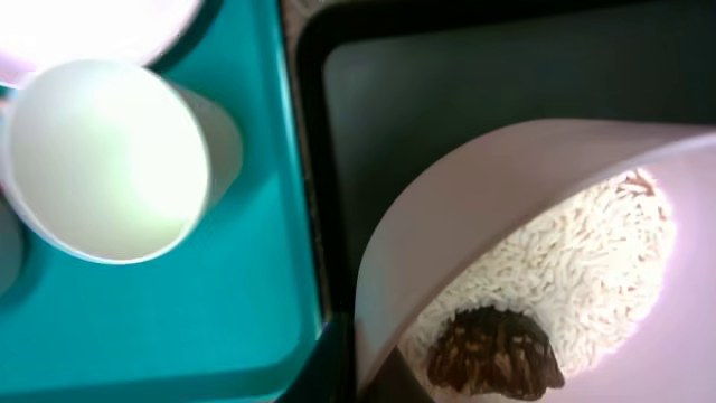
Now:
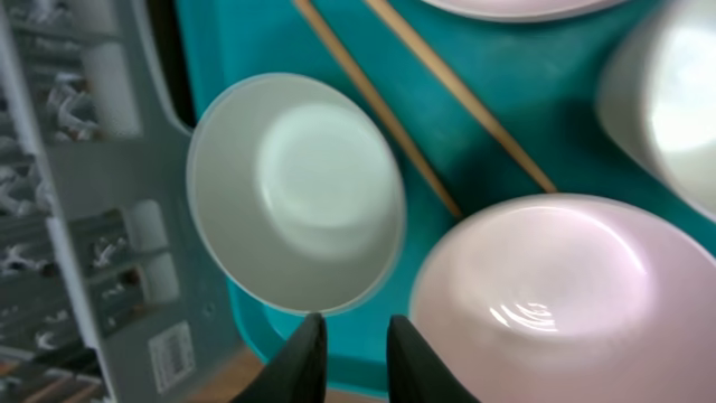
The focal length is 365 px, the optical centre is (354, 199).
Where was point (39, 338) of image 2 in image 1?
out of view
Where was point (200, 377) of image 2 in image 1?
out of view
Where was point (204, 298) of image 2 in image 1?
out of view
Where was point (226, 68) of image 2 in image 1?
out of view
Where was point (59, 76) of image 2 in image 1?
out of view
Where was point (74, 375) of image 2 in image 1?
out of view
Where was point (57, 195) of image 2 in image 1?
out of view
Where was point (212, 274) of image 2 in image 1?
out of view
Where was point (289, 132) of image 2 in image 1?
out of view
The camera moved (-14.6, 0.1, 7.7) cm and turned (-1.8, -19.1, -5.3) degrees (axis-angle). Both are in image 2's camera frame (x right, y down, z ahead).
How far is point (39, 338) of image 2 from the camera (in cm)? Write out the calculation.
In image 1: out of view, so can't triangulate
Estimated depth: about 31.3 cm
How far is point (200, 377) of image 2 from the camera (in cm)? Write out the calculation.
In image 1: out of view, so can't triangulate
Estimated depth: about 22.7 cm
